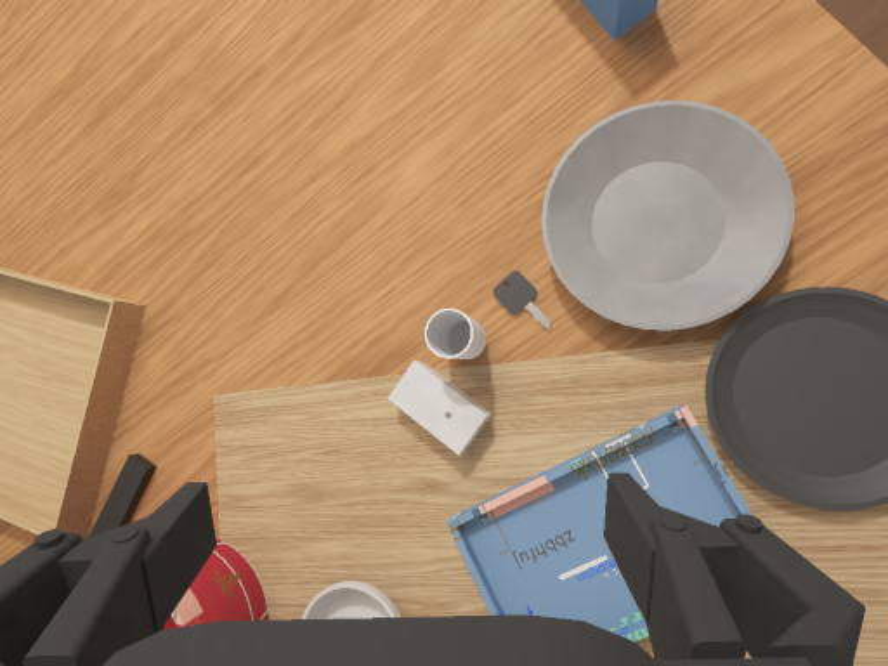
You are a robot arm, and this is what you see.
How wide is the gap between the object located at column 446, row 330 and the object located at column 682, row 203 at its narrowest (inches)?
About 2.4 inches.

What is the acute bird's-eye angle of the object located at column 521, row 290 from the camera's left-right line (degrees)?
About 48°.

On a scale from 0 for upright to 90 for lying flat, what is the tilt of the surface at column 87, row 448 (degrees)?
About 0°.

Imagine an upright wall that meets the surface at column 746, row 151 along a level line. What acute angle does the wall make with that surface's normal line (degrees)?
About 34°.

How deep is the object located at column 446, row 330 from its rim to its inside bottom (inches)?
About 2.0 inches.

